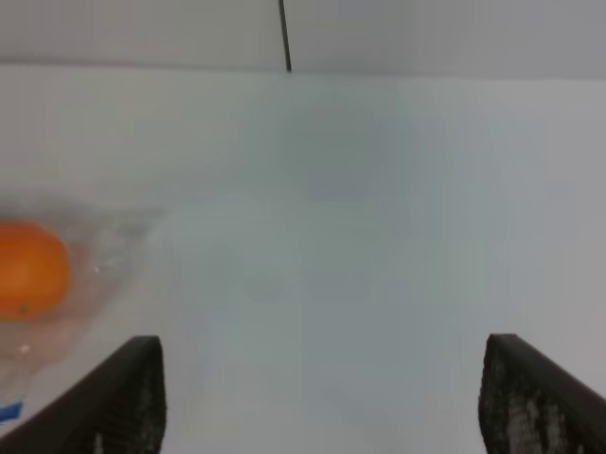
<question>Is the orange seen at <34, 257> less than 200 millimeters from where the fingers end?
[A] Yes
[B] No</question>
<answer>[B]</answer>
